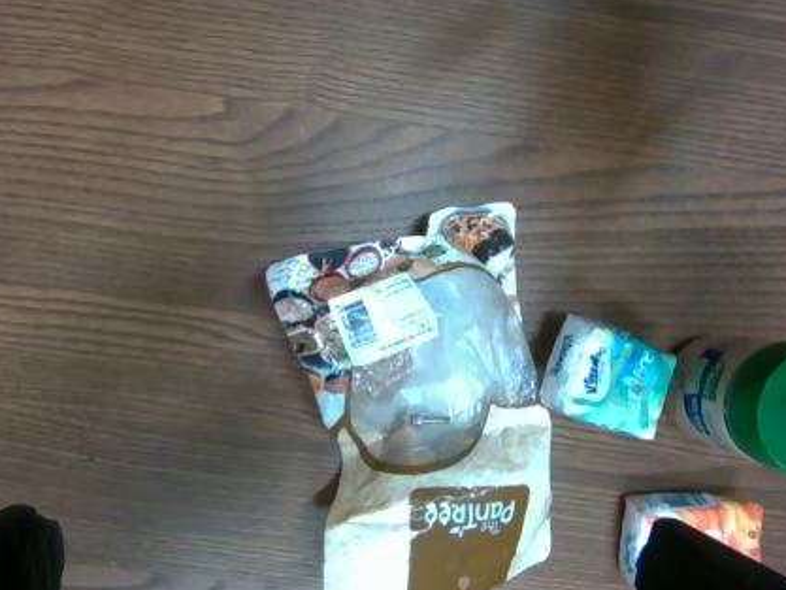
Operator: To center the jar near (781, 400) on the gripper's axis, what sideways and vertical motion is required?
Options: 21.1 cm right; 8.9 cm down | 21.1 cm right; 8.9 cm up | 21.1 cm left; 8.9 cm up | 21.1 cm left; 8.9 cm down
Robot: 21.1 cm right; 8.9 cm down
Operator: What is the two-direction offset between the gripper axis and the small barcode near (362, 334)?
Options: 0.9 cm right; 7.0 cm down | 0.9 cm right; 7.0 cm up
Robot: 0.9 cm right; 7.0 cm down
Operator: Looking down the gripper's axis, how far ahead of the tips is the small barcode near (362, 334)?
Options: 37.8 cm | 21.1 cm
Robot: 21.1 cm
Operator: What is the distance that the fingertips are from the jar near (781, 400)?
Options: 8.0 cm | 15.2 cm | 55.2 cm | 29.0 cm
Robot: 29.0 cm
